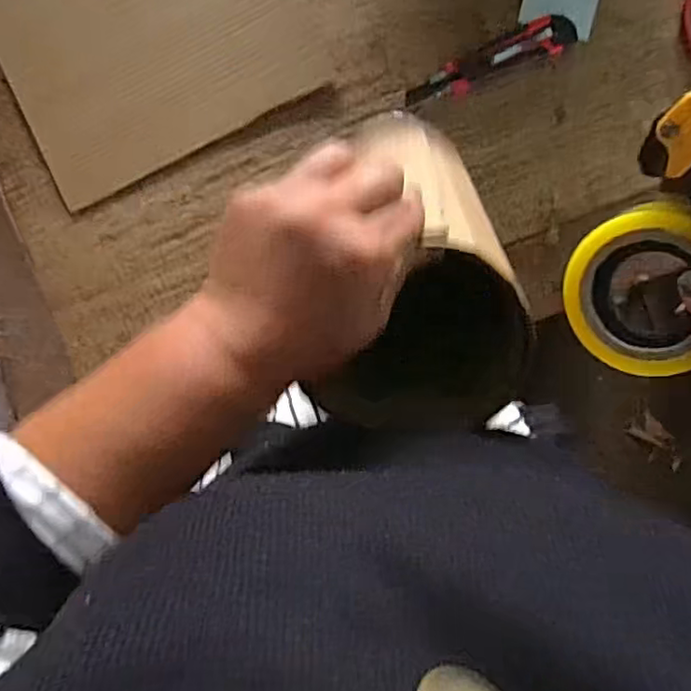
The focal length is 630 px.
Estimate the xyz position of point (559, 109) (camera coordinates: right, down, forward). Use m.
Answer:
(0.228, -0.251, 0.638)

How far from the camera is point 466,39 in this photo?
25.63 inches

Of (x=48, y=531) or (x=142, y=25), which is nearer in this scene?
(x=48, y=531)

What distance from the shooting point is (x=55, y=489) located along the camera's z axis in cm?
27.2

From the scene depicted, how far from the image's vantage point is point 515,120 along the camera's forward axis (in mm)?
646

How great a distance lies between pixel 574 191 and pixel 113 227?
0.516 m

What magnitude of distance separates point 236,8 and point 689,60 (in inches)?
18.79

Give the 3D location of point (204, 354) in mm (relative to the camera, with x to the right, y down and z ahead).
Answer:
(-59, 3, 278)

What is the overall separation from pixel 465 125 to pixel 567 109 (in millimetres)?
109

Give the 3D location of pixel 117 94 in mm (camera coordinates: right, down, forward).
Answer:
(-245, -276, 712)

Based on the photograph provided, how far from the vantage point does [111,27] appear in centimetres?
69.0

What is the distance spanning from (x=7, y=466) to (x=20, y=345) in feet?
1.829

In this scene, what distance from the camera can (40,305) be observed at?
770mm

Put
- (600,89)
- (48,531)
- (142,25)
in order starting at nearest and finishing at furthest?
(48,531), (600,89), (142,25)

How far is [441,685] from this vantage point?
0.170m

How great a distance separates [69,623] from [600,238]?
345 mm

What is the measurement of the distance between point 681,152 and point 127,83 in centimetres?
59.5

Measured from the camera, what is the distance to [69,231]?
74.4 cm

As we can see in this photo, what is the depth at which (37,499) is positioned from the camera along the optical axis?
27.0 centimetres

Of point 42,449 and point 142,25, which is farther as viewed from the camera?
point 142,25

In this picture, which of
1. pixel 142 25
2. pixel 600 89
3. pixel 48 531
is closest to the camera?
pixel 48 531

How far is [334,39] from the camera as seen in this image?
0.678 m

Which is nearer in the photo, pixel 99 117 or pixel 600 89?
pixel 600 89
